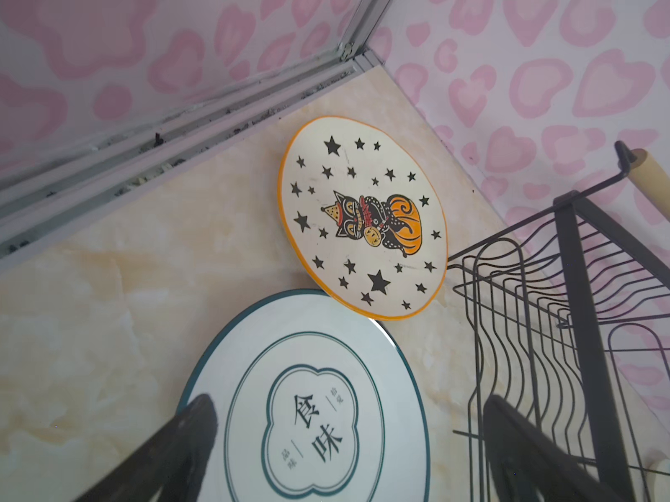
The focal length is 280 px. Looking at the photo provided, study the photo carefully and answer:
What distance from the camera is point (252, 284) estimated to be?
0.244 meters

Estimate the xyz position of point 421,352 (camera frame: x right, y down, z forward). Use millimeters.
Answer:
(94, 103, 303)

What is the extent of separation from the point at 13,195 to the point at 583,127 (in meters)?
0.614

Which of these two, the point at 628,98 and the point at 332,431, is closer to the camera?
the point at 332,431

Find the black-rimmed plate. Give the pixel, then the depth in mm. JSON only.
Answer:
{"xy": [302, 347], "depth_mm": 246}

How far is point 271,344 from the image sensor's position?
0.233 m

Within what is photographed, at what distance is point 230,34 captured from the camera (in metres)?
0.292

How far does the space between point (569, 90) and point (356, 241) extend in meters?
0.352

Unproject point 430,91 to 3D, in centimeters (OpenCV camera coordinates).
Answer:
(15.9, -24.8, 46.2)

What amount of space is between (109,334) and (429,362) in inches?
11.15

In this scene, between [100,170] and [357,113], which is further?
[357,113]

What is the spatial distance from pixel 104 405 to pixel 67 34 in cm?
22.4

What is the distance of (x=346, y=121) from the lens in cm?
33.1

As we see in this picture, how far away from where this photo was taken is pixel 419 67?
452 millimetres

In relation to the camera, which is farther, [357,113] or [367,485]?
[357,113]

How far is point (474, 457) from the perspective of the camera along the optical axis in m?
0.292

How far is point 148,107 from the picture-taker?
0.933ft

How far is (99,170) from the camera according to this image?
0.245 m
